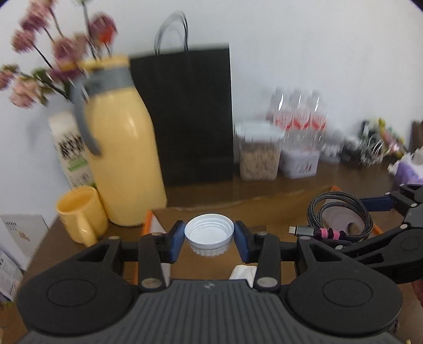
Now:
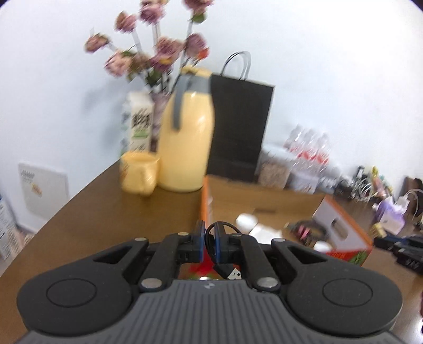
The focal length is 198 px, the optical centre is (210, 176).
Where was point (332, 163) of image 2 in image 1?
[332, 126]
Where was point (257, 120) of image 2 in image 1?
[217, 97]
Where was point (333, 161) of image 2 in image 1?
[332, 123]
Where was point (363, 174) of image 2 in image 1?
[370, 130]
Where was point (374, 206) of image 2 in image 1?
[390, 167]
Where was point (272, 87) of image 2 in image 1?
[227, 49]
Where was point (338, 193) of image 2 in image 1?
[345, 161]
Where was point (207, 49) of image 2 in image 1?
[112, 27]
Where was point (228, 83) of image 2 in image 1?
[166, 62]
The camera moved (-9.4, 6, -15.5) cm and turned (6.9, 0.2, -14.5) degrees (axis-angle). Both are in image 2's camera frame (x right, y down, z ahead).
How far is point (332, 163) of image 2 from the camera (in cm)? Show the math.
Same point in image 1: (332, 126)
Lens distortion: too large to triangulate
Estimated depth ≈ 69.6 cm
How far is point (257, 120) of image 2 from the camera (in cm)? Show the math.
Same point in image 1: (217, 97)
Lens distortion: too large to triangulate
Estimated depth ≈ 57.8 cm
